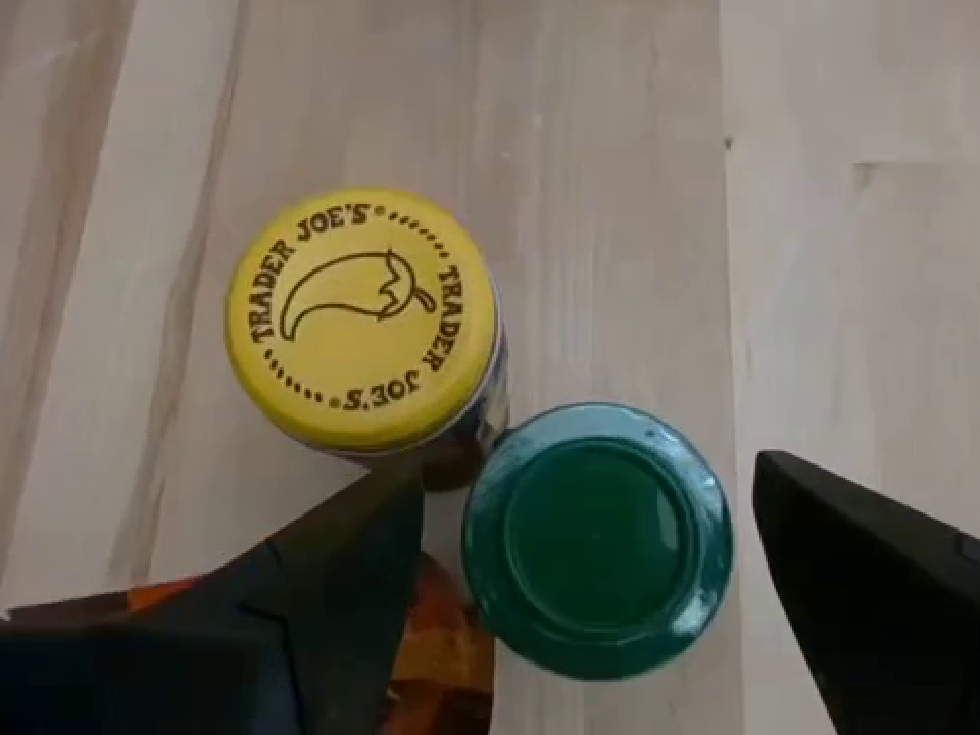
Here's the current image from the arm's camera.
Input: With y measured upward from the image's bottom edge, which of the yellow-lidded jar located at [358, 317] or the green-lidded jar located at [595, 535] comes first when sorting by y descending?
a. the green-lidded jar
b. the yellow-lidded jar
Output: b.
Input: If the yellow-lidded jar located at [358, 317] were pushed directly away from the green-lidded jar located at [595, 535], would it move to the left or right in the image?
a. right
b. left
Output: b.
Input: For a vector drawn from the yellow-lidded jar located at [358, 317] to the green-lidded jar located at [595, 535] in image coordinates, does its horizontal component point left or right?
a. left
b. right
Output: b.
